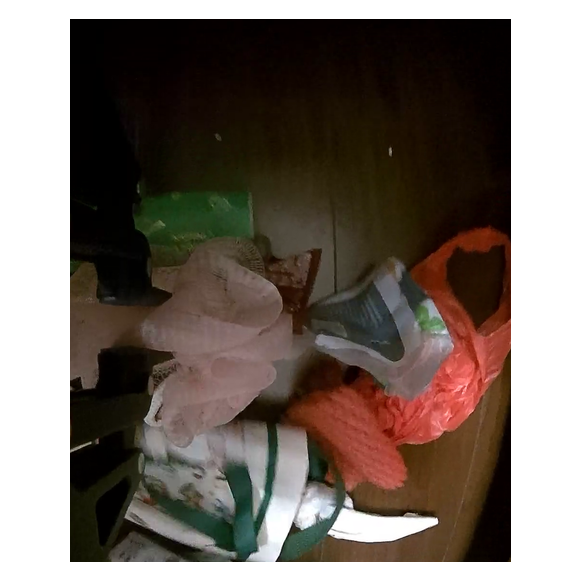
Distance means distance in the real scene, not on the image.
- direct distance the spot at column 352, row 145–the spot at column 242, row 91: 0.096 m
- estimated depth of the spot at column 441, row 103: 0.254 m
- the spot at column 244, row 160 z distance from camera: 0.252 m
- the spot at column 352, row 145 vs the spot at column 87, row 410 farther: the spot at column 352, row 145
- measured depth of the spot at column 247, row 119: 0.254 m
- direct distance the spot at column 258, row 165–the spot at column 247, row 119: 0.041 m
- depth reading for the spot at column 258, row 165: 0.253 m
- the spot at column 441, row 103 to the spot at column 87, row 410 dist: 0.316 m
